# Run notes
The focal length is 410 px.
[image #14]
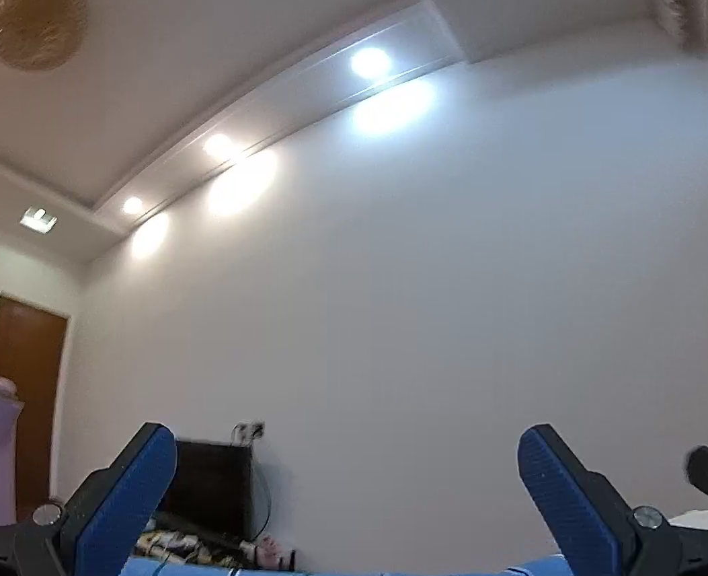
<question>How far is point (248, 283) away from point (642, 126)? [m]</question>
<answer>2.06</answer>
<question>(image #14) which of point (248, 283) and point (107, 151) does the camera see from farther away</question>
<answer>point (107, 151)</answer>
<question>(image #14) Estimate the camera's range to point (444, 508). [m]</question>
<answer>1.24</answer>
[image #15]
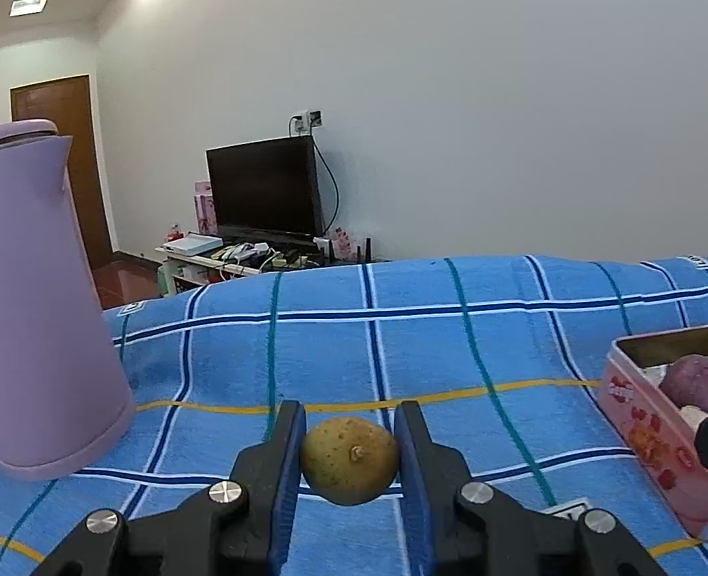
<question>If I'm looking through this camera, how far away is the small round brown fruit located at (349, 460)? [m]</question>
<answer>0.10</answer>
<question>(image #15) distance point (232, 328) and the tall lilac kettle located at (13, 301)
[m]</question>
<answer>0.18</answer>
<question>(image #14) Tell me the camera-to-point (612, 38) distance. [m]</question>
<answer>1.42</answer>
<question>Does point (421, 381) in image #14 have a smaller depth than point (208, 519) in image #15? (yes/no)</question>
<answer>no</answer>
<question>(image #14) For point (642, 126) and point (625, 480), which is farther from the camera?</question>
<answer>point (642, 126)</answer>
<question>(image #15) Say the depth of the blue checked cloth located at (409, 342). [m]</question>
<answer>0.32</answer>
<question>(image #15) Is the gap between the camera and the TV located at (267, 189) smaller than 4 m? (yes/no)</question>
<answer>yes</answer>
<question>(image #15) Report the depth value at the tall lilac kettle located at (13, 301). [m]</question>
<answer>0.18</answer>
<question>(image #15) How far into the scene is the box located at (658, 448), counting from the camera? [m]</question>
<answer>0.18</answer>
